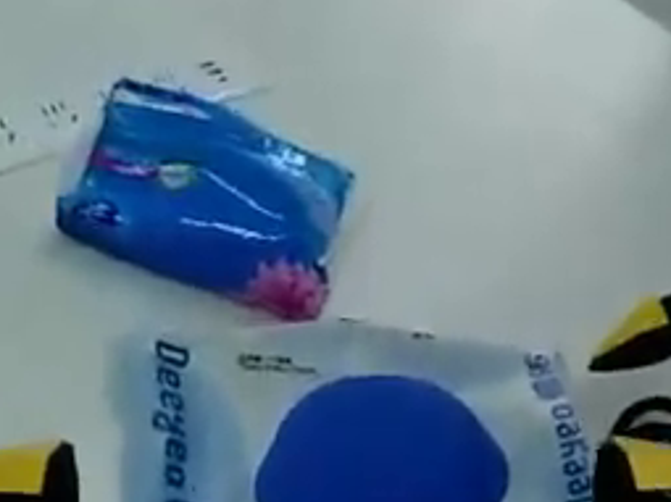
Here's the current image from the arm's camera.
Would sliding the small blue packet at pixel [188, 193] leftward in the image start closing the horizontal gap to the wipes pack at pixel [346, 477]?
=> No.
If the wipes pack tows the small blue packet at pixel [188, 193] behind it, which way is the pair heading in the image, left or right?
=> Right.
